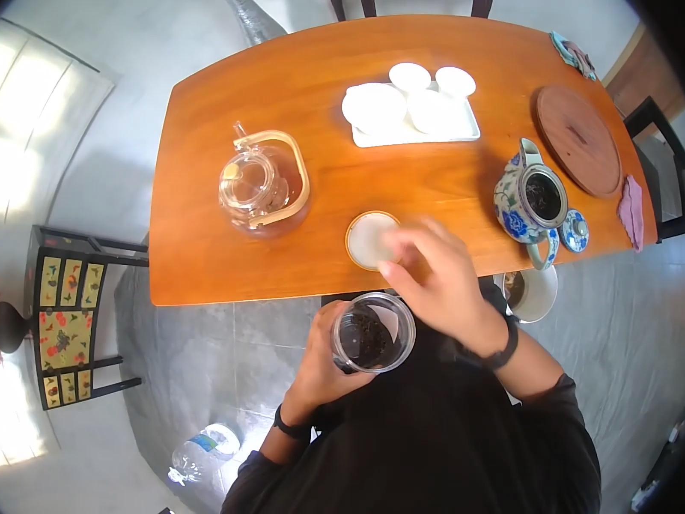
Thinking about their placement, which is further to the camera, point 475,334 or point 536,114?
point 536,114

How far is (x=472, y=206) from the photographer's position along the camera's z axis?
35.7 centimetres

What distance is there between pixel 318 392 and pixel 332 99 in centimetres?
46.2

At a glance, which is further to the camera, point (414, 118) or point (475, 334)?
point (414, 118)

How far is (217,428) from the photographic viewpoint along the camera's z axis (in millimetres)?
1146

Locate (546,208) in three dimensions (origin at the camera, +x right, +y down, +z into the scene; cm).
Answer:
(28.7, -6.8, 28.1)

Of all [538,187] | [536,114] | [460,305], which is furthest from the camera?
[536,114]

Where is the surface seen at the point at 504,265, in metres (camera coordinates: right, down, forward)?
(0.245, 0.011, 0.343)

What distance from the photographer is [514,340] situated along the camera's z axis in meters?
0.234

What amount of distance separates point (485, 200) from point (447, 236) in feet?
0.637

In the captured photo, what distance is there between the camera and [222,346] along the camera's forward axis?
117.0cm

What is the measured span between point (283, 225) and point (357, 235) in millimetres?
113

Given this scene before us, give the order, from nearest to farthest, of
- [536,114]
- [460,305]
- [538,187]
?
[460,305], [538,187], [536,114]

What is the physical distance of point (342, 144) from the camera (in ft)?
1.301

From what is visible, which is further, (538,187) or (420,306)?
(538,187)

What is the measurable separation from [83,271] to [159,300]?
0.833m

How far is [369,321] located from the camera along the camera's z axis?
0.381 m

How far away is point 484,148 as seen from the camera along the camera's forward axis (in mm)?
360

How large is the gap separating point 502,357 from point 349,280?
9.04 inches

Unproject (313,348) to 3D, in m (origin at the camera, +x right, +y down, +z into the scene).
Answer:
(-0.033, 0.109, 0.297)

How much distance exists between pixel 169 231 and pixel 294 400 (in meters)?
0.385

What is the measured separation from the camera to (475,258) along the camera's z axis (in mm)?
349

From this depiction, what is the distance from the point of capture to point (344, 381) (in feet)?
0.980
